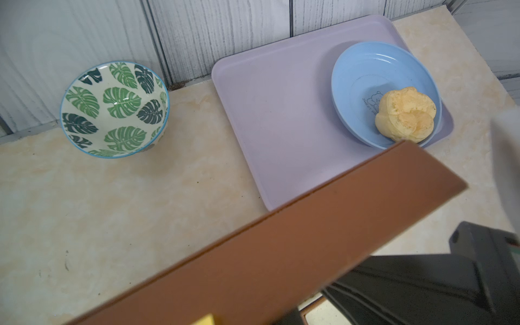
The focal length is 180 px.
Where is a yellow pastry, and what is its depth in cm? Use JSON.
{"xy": [407, 113], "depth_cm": 29.0}
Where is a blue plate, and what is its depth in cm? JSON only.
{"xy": [374, 68], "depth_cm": 34.4}
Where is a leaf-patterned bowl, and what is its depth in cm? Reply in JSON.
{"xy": [114, 111], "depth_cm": 26.0}
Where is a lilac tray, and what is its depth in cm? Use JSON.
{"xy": [271, 81], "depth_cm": 31.7}
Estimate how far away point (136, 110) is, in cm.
27.0
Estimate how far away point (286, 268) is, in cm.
6.3
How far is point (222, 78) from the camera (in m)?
0.306
